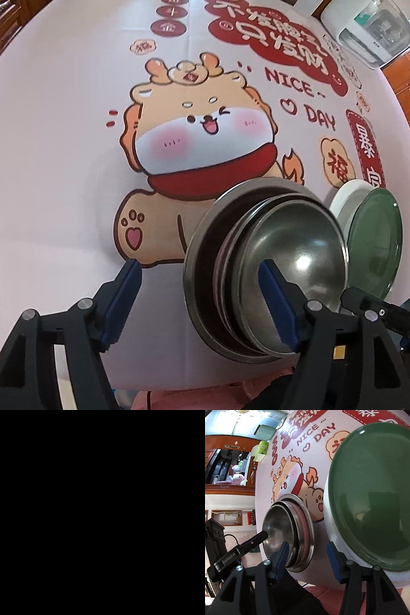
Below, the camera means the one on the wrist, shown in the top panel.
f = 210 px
**Question:** Which one's nearer, pixel (217, 307) or the white plate @ (344, 196)?
**Answer:** pixel (217, 307)

**Question:** Distance of pixel (252, 257) from the lens, in mm? Roughly is fine.
**Answer:** 133 mm

**Question:** Give me the depth of pixel (274, 162). Measure in mm. Roughly is fine.
**Answer:** 228 mm

